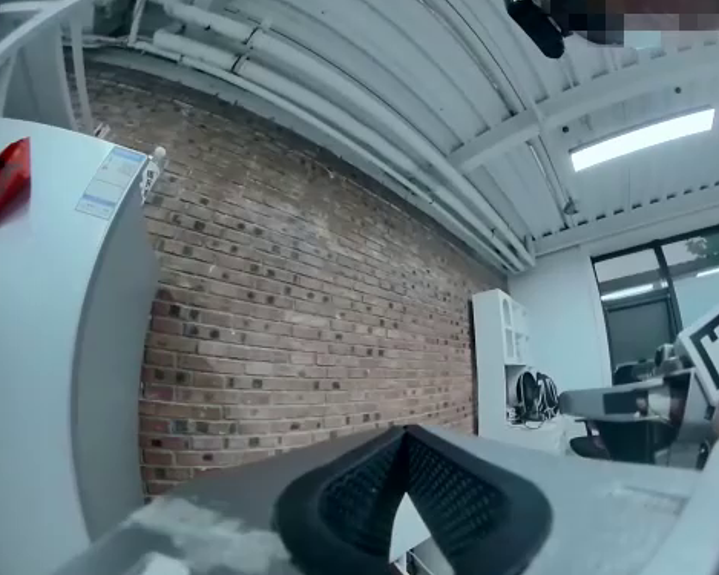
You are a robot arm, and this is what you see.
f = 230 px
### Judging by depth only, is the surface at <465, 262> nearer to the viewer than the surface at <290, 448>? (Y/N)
N

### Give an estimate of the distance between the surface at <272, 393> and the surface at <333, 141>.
about 146cm

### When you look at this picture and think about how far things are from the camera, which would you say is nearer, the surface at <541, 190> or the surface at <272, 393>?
the surface at <272, 393>

